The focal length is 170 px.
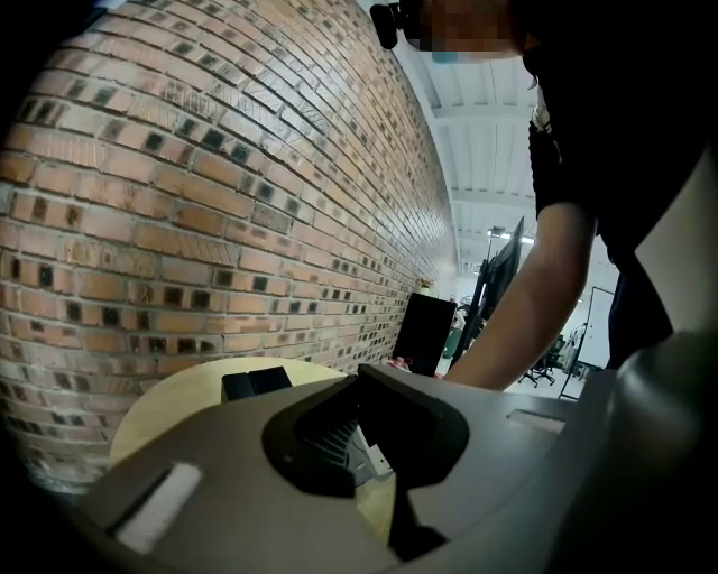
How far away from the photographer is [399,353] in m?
1.614

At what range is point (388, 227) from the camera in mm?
955

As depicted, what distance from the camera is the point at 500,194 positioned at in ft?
7.601

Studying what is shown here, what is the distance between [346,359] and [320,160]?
0.953 m

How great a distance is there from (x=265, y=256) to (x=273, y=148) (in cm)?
30.2

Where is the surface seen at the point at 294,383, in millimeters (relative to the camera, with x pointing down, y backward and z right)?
(266, -397, -172)

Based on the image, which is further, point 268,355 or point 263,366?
point 268,355

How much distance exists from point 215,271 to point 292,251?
0.744 feet

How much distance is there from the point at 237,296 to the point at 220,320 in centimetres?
7.8

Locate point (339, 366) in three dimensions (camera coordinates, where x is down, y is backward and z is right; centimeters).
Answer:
(45.6, -88.6, -11.1)

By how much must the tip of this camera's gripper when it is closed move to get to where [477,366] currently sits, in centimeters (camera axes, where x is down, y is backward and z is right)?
(4.8, -6.3, 13.8)

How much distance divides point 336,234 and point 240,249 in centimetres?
35.1

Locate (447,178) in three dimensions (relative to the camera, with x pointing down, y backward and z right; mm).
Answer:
(-1452, -1951, 1203)

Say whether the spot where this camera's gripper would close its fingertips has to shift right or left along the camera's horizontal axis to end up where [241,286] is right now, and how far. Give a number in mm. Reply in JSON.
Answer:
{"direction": "left", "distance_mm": 322}

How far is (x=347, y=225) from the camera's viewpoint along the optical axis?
26.48 inches

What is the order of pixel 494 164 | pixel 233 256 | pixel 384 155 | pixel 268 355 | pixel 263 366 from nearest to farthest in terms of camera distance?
pixel 233 256
pixel 263 366
pixel 268 355
pixel 384 155
pixel 494 164

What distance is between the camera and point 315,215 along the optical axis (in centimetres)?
53.9

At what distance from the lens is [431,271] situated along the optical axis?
84.93 inches

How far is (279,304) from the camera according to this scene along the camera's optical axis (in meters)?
0.510

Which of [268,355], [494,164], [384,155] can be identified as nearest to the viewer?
[268,355]

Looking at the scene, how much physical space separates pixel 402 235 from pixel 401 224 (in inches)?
3.34

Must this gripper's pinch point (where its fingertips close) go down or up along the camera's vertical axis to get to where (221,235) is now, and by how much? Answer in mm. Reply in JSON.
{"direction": "up", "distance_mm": 169}

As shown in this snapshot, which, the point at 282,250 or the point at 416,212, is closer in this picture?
the point at 282,250

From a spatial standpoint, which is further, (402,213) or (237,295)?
(402,213)

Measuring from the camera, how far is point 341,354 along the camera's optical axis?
0.876 meters

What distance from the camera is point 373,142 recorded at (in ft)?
2.150

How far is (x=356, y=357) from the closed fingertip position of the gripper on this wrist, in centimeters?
99.8
